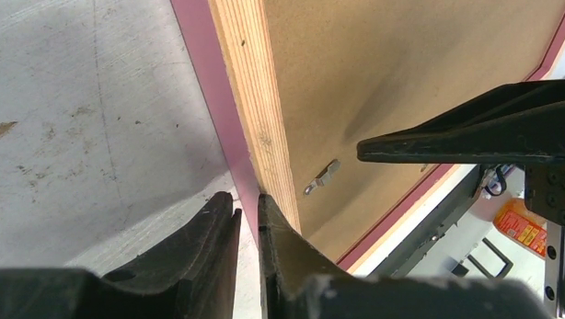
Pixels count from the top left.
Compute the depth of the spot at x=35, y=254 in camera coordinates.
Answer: The depth is 4.5 in.
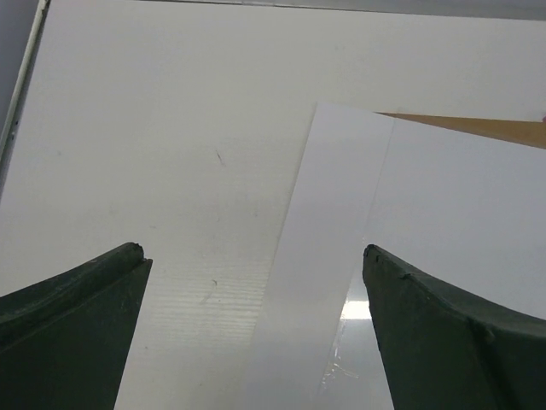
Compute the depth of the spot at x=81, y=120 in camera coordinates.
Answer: The depth is 13.9 in.
